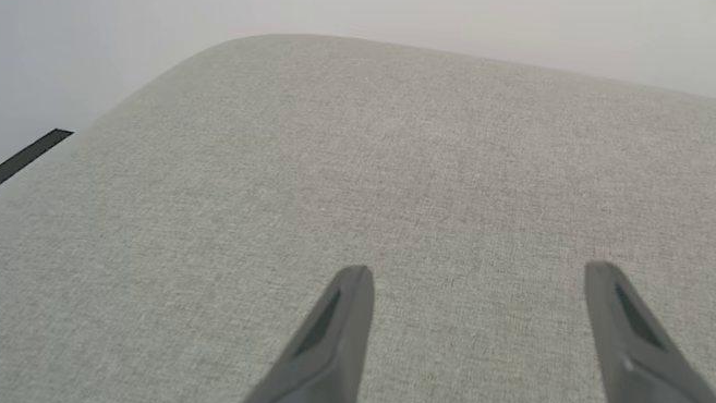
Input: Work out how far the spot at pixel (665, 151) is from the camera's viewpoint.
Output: 30.5 cm
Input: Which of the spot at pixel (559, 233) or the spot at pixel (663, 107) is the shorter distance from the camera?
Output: the spot at pixel (559, 233)
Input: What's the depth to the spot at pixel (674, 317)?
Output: 20.9 cm
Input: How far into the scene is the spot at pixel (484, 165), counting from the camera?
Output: 30.6 cm
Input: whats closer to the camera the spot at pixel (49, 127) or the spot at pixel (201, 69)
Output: the spot at pixel (201, 69)
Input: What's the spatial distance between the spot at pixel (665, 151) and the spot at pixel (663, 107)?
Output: 8.3 cm
